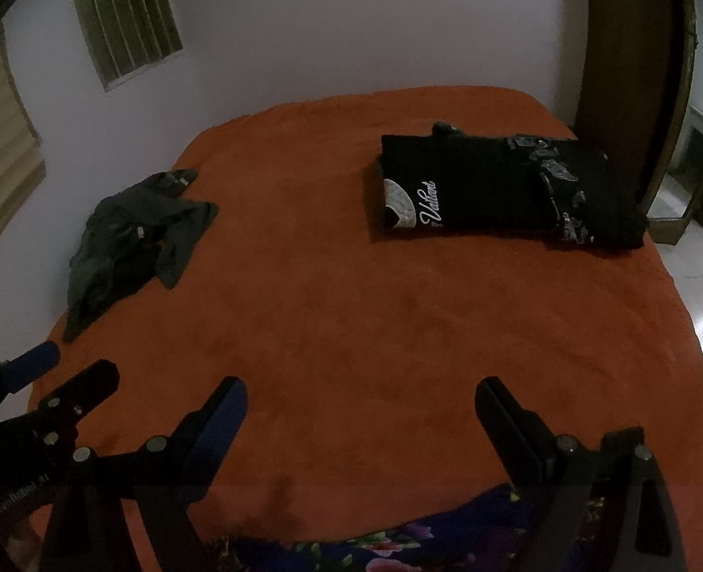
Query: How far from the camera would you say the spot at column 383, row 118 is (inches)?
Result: Approximately 35.9 inches
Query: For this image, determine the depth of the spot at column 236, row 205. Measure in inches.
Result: Approximately 28.3 inches
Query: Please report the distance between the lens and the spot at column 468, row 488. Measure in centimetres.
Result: Approximately 28.5 centimetres
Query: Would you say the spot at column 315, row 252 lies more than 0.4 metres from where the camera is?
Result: Yes
